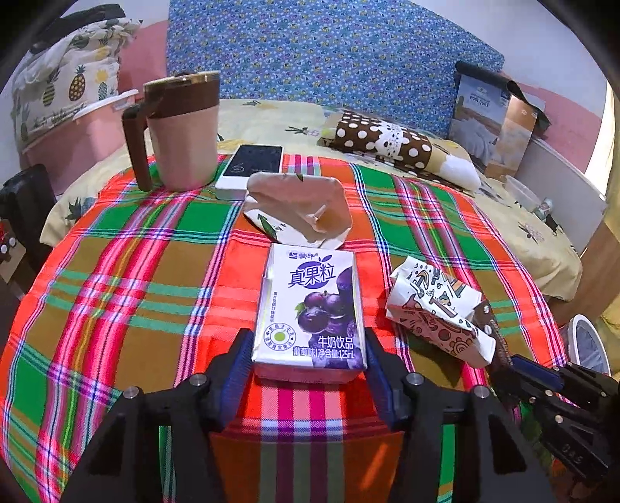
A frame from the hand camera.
Of the purple-and-white milk carton at column 310, row 302 and the plaid cloth at column 116, row 290, the camera is farther from the plaid cloth.
Of the phone at column 252, row 166 and the brown lid at column 187, row 94, the camera is farther from the phone.
Of the crumpled brown paper wrapper at column 298, row 204 and the polka-dot pillow at column 383, row 142, the camera is farther from the polka-dot pillow.
